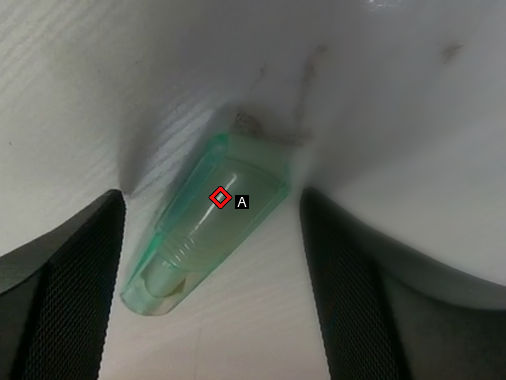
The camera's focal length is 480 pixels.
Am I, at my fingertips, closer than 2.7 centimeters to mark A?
Yes
